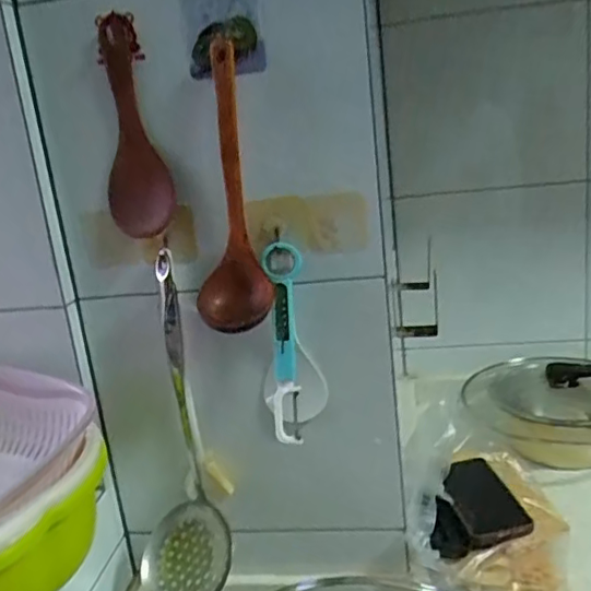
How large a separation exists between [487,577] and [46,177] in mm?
653

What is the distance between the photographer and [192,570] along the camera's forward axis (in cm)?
69.0

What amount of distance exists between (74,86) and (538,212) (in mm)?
845

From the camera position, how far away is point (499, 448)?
0.953 m

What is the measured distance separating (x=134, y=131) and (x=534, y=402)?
2.562ft

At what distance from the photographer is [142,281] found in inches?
26.92

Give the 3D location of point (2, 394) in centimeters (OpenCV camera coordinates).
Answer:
(-31.7, 10.8, 68.9)

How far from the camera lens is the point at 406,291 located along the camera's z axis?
3.267 feet

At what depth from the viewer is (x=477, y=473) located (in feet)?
2.867

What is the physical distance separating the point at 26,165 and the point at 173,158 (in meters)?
0.155

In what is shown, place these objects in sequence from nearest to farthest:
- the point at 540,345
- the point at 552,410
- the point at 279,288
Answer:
the point at 279,288 < the point at 552,410 < the point at 540,345

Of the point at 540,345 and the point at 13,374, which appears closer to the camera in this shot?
the point at 13,374

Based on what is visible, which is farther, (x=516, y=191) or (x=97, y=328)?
(x=516, y=191)

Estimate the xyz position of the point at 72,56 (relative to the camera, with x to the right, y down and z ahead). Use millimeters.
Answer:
(-230, -247, 654)

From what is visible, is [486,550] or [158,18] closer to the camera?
[158,18]

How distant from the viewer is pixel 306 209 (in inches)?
25.13

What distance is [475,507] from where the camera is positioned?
2.864 feet

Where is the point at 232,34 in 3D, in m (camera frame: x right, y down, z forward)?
(-0.062, -0.254, 0.617)

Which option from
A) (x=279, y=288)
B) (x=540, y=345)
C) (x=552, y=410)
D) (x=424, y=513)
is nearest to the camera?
(x=279, y=288)

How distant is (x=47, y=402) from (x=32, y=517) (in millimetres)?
182

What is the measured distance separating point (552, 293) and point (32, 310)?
925 mm

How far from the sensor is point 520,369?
45.58 inches

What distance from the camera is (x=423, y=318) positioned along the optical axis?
1.020m
